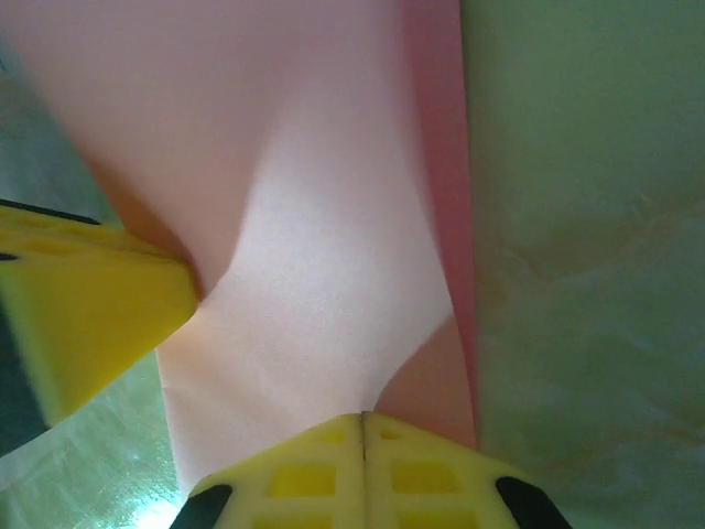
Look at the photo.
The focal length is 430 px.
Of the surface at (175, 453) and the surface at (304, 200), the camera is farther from the surface at (175, 453).
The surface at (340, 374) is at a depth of 9.5 centimeters.
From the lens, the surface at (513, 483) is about 6.2 centimeters away.
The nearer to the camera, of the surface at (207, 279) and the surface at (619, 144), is the surface at (619, 144).
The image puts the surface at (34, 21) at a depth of 12.3 centimeters.
